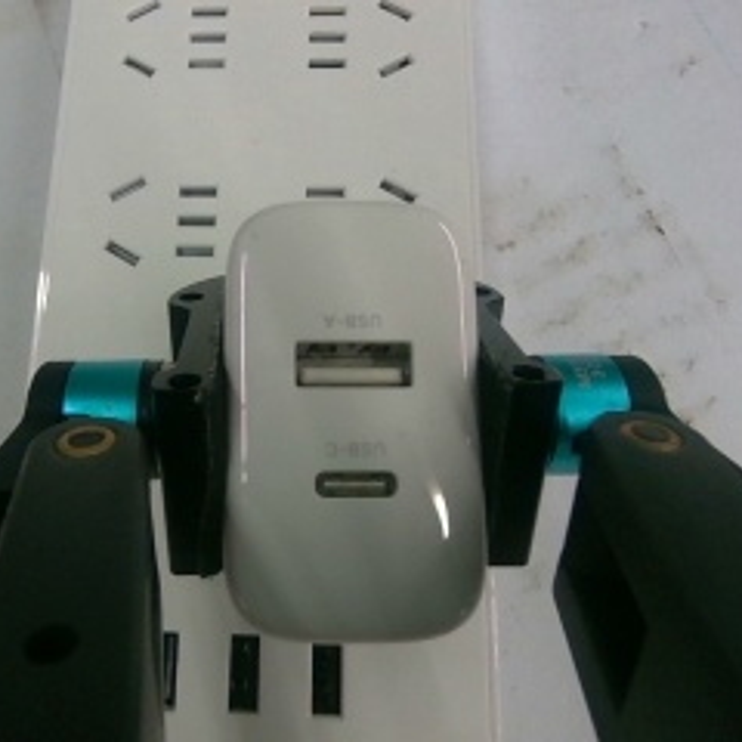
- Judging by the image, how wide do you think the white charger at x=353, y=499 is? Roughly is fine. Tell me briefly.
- Width-wise, the white charger at x=353, y=499 comes in at 3 centimeters.
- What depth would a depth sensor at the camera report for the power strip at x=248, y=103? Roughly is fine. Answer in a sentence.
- Looking through the camera, the power strip at x=248, y=103 is about 14 centimeters away.
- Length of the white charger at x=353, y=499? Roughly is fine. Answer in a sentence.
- Measured end to end, the white charger at x=353, y=499 is approximately 6 centimeters.
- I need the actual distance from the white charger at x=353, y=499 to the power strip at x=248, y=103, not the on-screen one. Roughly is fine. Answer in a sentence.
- The estimated distance from the power strip at x=248, y=103 to the white charger at x=353, y=499 is 9 centimeters.
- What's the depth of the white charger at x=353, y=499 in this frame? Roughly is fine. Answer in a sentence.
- The white charger at x=353, y=499 appears at a camera distance of 9 centimeters.
